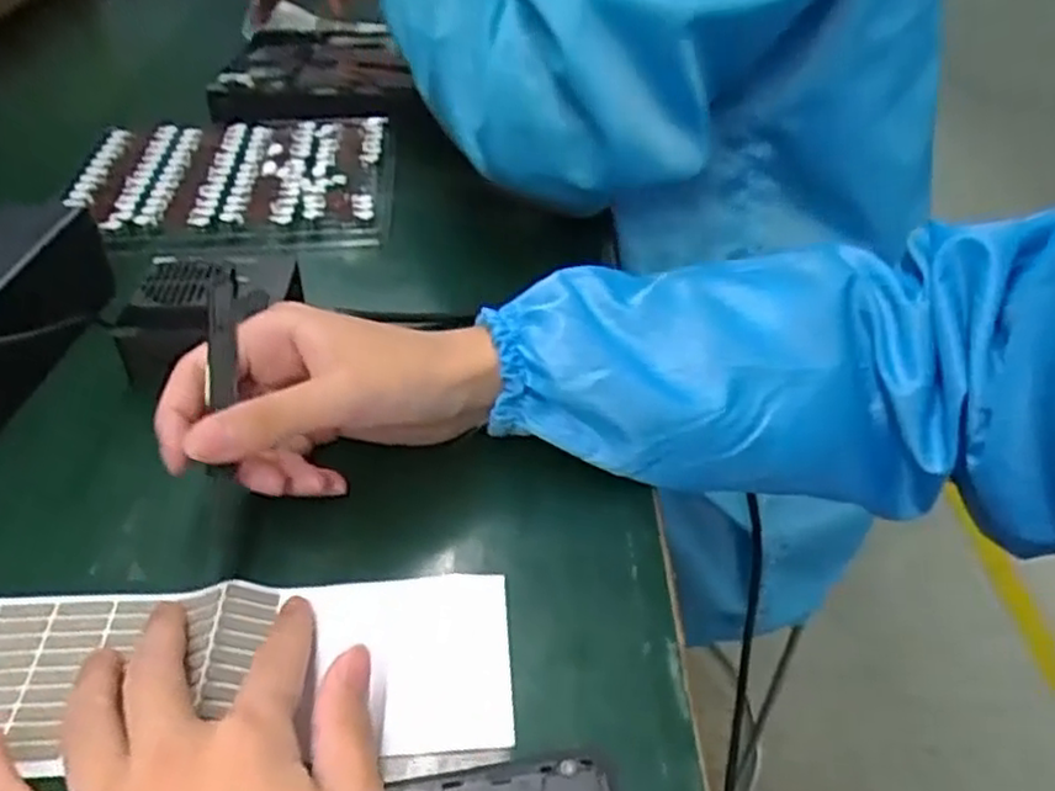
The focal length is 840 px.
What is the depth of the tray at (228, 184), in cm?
55.3
